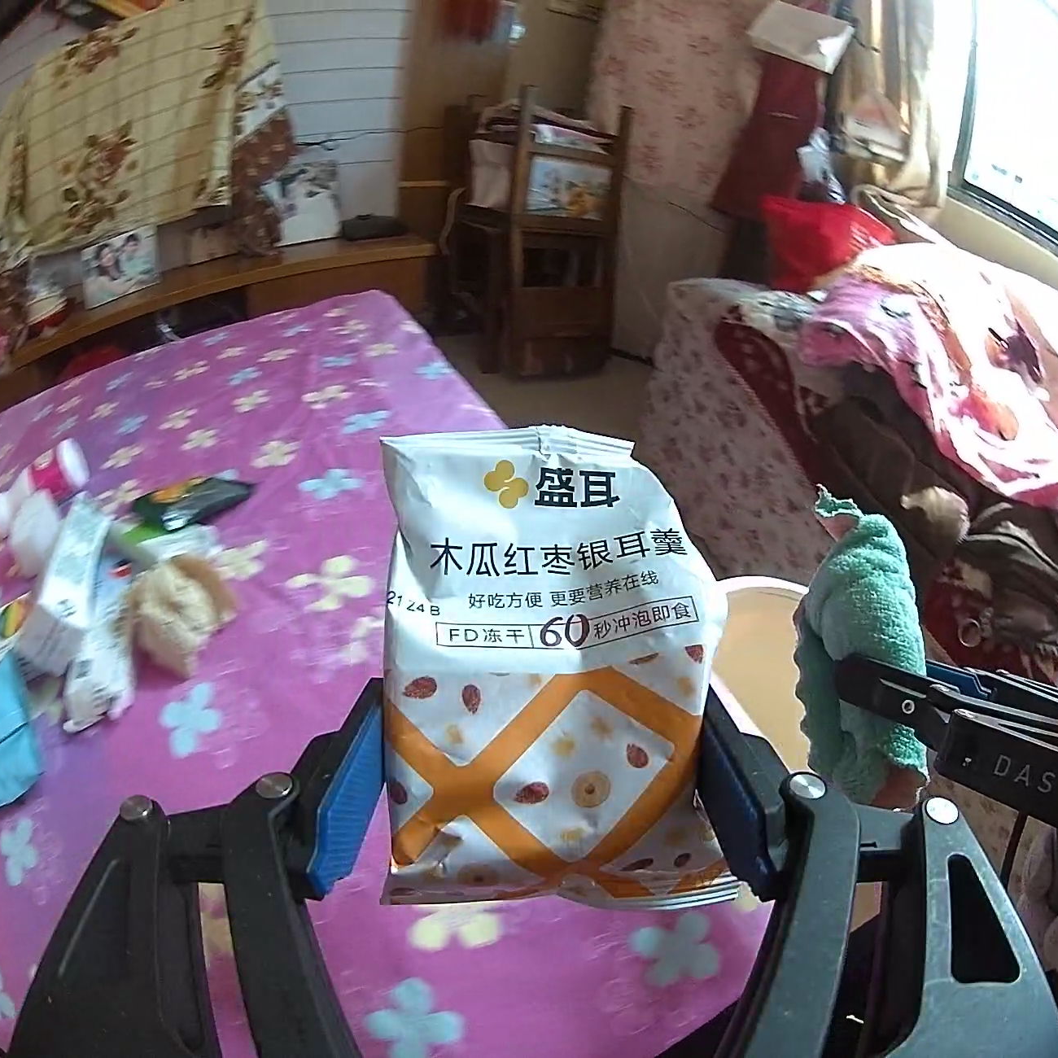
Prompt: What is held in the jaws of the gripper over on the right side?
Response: A green fuzzy cloth is held in the jaws on the right.

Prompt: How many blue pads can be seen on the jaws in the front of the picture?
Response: There are two blue pads, one on each side.

Prompt: Jaw opening for the white snack bag at (548, 651)?
Response: about 2.6 in

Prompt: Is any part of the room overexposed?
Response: Yes, the window at the upper right is washed out by bright daylight.

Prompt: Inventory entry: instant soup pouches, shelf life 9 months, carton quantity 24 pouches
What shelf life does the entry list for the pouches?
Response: 9 months

